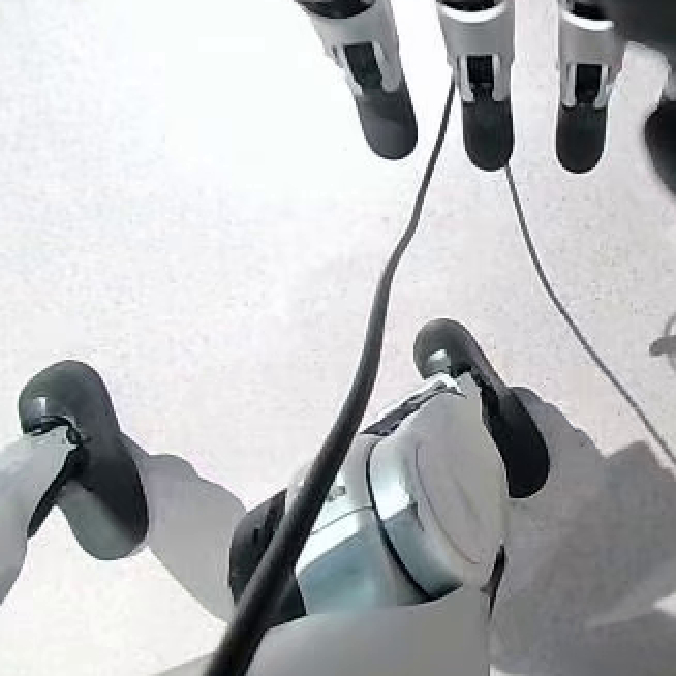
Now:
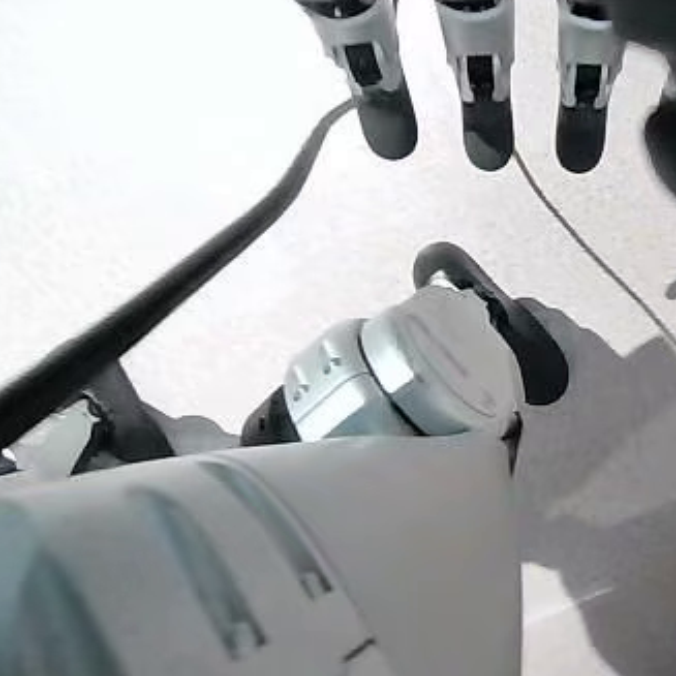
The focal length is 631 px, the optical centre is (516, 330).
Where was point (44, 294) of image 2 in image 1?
[47, 312]
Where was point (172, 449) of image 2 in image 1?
[142, 486]
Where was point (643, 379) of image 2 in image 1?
[625, 483]
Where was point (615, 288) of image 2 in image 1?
[609, 390]
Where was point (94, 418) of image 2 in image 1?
[70, 445]
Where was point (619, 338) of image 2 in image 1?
[606, 439]
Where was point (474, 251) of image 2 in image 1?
[477, 332]
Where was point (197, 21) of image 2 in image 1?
[248, 80]
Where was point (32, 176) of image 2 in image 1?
[59, 198]
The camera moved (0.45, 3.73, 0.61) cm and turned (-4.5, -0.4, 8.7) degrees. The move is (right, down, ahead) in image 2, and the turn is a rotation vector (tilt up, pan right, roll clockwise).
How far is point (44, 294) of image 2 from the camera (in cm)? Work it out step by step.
Same point in image 1: (47, 312)
Lens distortion: too large to triangulate
Depth ≈ 63.6 cm
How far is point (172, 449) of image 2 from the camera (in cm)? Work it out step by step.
Same point in image 1: (142, 486)
Lens distortion: too large to triangulate
Depth ≈ 67.3 cm
